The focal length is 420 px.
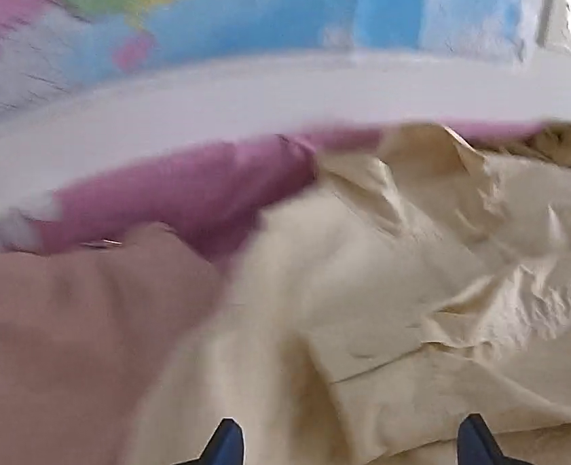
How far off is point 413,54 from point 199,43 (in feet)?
0.662

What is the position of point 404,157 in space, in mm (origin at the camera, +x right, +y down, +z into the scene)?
(103, -69, 358)

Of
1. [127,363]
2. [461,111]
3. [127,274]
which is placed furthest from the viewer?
[461,111]

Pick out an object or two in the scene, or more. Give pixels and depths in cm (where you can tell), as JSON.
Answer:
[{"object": "white wall", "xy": [278, 83], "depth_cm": 36.0}, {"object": "rumpled cream cotton jacket", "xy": [482, 328]}]

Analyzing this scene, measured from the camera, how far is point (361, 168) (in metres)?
0.319

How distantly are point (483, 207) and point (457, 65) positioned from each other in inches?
7.40

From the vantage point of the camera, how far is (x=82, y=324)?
20.1 centimetres

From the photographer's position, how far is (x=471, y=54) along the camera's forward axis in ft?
1.273

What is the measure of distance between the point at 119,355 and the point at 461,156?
0.996ft

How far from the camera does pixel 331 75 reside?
0.370 metres

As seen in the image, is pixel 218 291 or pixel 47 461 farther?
pixel 218 291

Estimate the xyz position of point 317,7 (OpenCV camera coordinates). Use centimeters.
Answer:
(2.0, -19.9, 32.8)

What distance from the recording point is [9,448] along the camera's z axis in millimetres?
144

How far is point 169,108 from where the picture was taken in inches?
13.43

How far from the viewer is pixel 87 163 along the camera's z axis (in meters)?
0.337

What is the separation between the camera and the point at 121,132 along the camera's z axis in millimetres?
337

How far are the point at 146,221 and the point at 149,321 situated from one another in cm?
16.9

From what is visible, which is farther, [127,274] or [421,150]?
[421,150]
